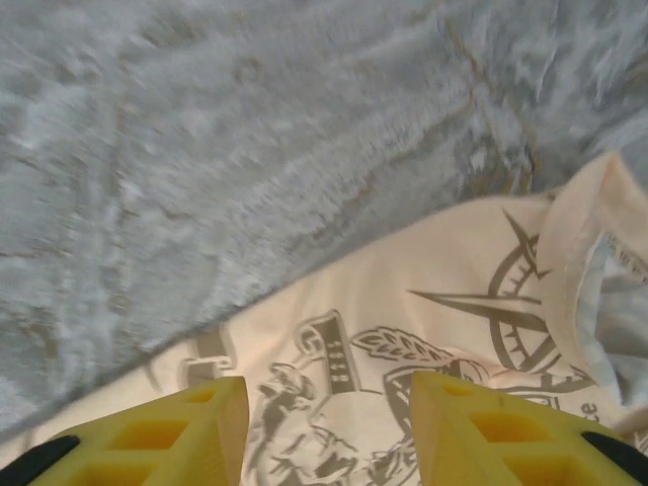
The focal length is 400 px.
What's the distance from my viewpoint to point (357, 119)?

183 mm.

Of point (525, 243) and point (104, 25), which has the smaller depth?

Point (525, 243).

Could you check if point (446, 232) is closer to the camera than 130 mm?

No.

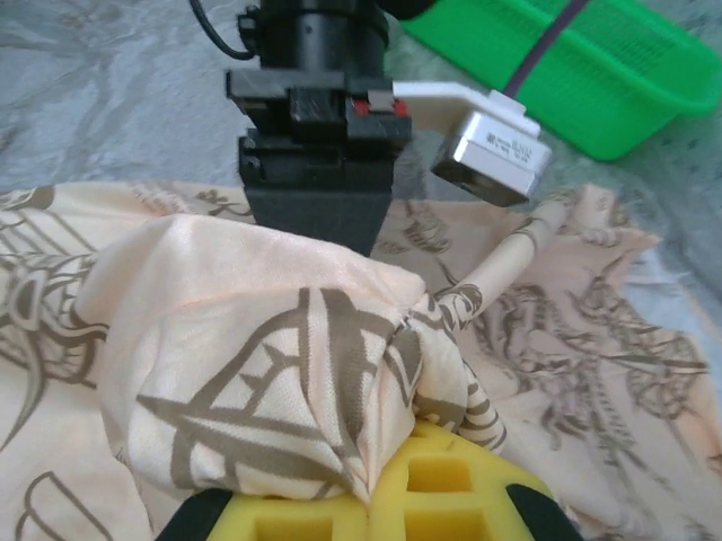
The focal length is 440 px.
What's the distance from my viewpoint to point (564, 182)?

431 mm.

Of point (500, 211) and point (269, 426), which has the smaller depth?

Point (269, 426).

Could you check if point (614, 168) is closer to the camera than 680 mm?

Yes.

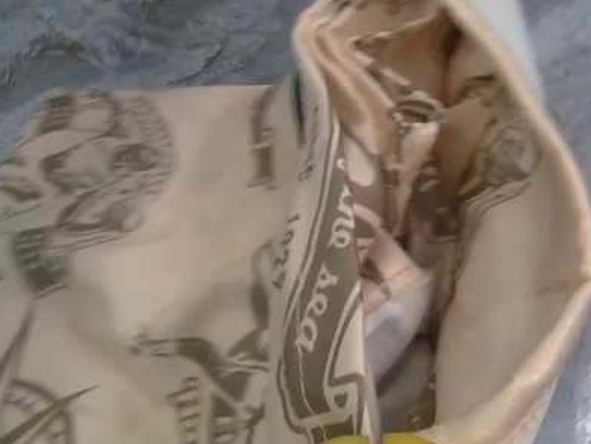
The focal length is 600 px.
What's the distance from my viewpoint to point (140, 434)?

220 mm.

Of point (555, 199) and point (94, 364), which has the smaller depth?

Point (555, 199).

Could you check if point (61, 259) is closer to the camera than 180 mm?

No.

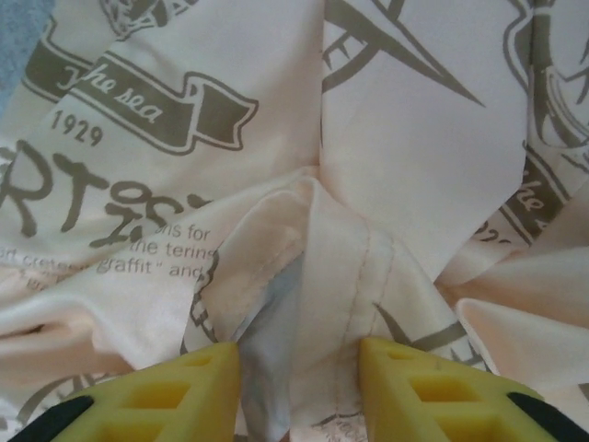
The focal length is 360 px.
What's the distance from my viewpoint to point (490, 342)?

110 mm.

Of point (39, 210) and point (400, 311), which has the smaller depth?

Point (400, 311).

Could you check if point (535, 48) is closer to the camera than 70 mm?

No.

